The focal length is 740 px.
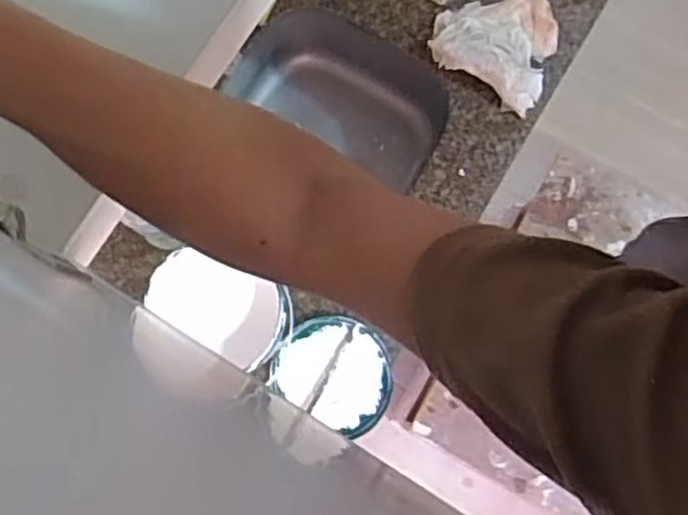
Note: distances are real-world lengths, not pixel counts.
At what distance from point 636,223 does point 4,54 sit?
1.372 metres

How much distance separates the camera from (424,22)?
1191 mm

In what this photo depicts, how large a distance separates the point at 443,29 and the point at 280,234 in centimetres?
93.6

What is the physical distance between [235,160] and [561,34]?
0.991 m

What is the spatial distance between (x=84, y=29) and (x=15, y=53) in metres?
0.129

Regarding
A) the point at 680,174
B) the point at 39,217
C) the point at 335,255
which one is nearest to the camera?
the point at 335,255

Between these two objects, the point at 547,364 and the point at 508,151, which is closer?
the point at 547,364

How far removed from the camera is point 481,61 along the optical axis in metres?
1.159

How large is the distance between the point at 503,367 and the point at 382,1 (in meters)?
1.056

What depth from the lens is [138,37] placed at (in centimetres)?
49.3

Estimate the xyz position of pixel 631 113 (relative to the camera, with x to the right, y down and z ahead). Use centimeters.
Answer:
(85.7, -43.8, 228.7)

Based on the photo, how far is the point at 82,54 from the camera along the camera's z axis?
36.7cm

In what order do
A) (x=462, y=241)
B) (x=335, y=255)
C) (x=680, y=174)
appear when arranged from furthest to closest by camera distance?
1. (x=680, y=174)
2. (x=335, y=255)
3. (x=462, y=241)

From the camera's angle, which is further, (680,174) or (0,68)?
(680,174)

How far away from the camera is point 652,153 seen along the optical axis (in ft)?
7.465

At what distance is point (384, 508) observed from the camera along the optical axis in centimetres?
54.5

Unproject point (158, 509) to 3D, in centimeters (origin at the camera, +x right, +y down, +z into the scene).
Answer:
(-13.6, 18.3, 54.3)

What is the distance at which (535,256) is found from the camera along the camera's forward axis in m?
0.279

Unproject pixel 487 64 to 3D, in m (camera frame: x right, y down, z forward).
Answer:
(0.223, -0.302, 1.158)

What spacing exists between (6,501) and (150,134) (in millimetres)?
325

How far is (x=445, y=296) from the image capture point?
0.915 feet

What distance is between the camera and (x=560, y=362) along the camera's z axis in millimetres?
260

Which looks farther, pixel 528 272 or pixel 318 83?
pixel 318 83
